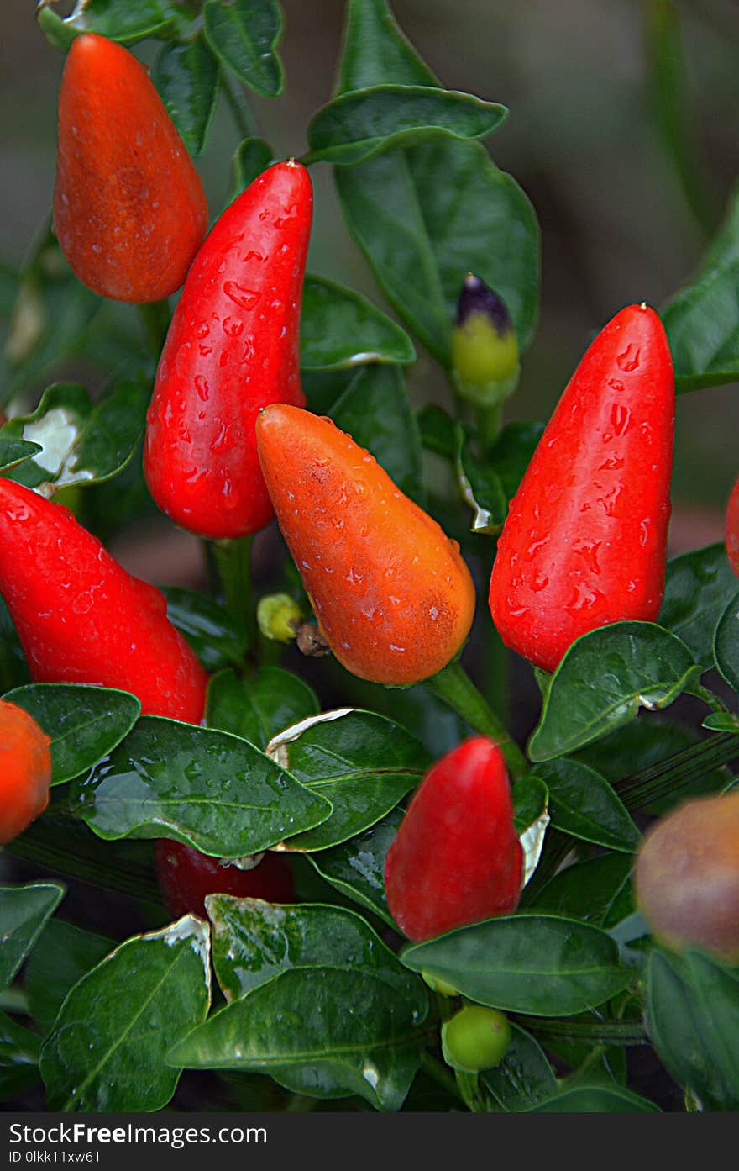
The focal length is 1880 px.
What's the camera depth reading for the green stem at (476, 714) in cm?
21.9 centimetres
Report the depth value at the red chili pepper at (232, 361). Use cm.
20.3 centimetres
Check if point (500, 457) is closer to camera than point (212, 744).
No
